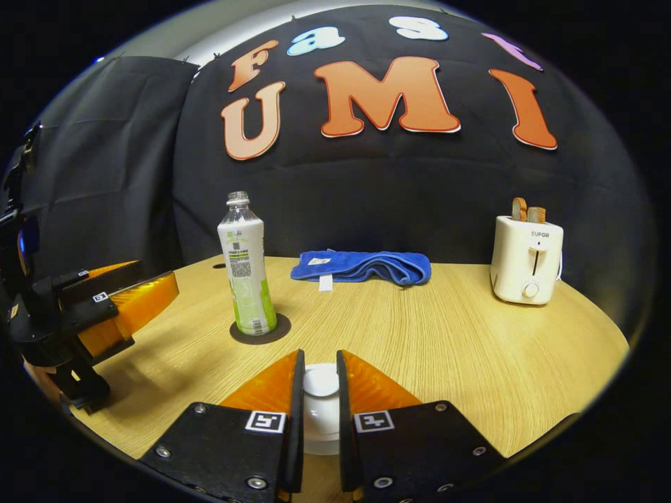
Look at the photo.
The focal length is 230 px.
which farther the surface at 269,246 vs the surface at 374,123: surface at 269,246
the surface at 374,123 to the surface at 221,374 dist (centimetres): 61.8
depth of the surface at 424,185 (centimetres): 46.7
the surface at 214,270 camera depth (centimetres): 60.8
